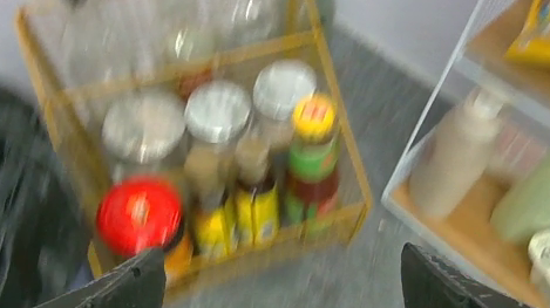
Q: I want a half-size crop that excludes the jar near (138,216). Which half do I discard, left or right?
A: left
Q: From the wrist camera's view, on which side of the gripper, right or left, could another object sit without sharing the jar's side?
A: right
